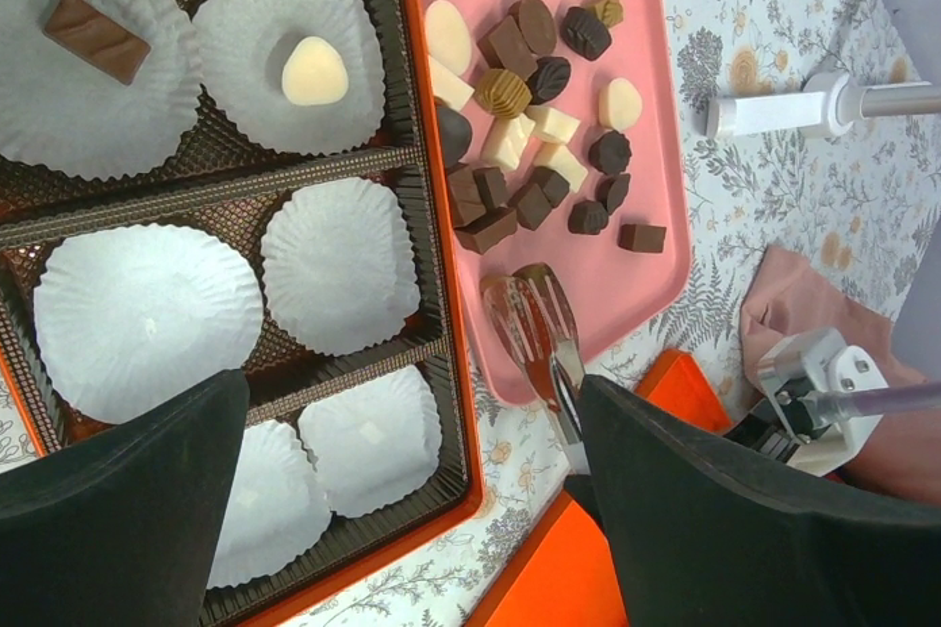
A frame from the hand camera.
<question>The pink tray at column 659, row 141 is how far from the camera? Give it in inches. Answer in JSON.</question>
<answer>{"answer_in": 17.6}</answer>
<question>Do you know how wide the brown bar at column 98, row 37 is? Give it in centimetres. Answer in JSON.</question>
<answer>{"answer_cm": 2.1}</answer>
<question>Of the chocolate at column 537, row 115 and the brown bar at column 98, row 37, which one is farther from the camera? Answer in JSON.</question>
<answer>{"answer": "chocolate"}</answer>
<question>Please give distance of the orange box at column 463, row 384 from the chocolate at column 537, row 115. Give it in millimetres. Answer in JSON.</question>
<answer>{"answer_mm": 173}</answer>
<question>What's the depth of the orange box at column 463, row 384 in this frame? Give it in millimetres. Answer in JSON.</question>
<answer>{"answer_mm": 329}</answer>
